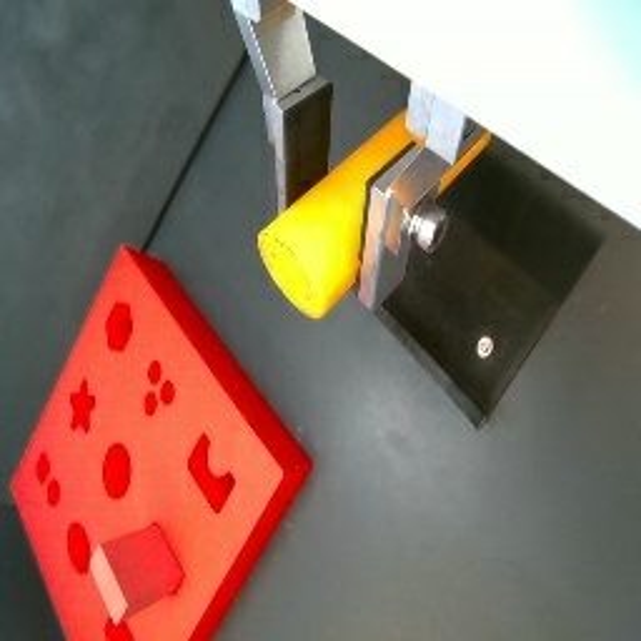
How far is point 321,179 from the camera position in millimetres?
162

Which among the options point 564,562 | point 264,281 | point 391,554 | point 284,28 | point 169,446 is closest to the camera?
point 284,28

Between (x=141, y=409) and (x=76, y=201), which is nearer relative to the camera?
(x=141, y=409)

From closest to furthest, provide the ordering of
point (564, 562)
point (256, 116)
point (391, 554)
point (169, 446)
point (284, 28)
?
point (284, 28)
point (564, 562)
point (391, 554)
point (169, 446)
point (256, 116)

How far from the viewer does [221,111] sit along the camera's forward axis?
1.298ft

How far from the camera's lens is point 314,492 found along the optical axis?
1.029ft

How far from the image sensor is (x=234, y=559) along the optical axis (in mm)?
282

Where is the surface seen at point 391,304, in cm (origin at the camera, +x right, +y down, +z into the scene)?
(5.9, -1.1, 29.5)

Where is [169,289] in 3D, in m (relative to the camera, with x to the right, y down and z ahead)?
(-0.135, -0.024, 0.366)

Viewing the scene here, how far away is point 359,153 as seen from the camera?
0.521ft

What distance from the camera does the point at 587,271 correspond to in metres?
0.251

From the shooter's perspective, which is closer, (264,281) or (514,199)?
(514,199)

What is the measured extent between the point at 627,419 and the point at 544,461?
1.95 inches

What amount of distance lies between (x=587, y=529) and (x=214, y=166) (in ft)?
1.231

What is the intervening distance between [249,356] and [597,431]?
26.0 centimetres

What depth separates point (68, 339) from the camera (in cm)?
42.6

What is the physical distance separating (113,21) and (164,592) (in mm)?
365

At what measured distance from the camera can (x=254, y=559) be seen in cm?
31.9

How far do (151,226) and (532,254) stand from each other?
0.352 meters

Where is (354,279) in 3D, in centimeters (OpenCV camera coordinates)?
(1.6, -1.3, 14.9)

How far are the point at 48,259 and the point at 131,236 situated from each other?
0.082 meters

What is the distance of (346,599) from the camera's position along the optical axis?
29.4cm

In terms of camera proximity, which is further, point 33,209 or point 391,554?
point 33,209
